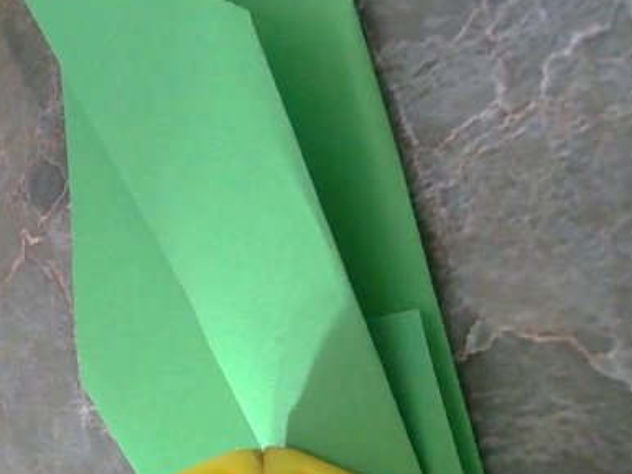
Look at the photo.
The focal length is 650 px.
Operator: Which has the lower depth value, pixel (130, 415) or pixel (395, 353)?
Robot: pixel (395, 353)
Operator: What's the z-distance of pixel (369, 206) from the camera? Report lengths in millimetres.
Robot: 89 mm
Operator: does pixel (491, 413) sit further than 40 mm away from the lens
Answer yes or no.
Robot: yes
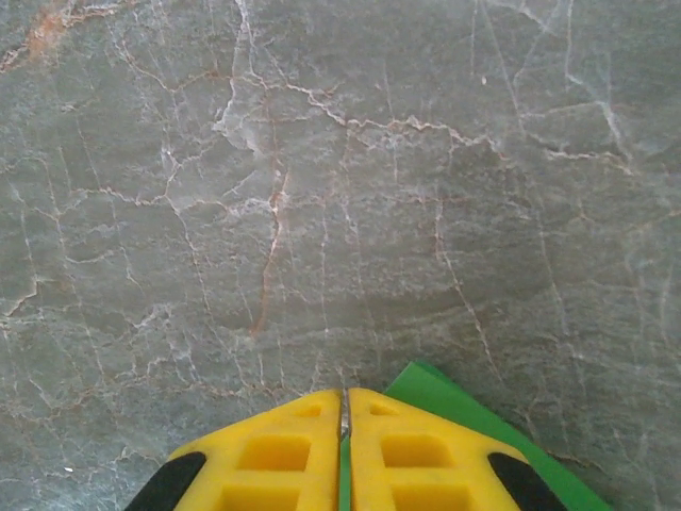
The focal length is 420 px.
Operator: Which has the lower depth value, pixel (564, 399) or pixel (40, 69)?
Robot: pixel (564, 399)
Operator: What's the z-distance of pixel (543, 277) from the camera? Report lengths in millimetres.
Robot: 85 mm
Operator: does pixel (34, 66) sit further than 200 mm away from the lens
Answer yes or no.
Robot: no
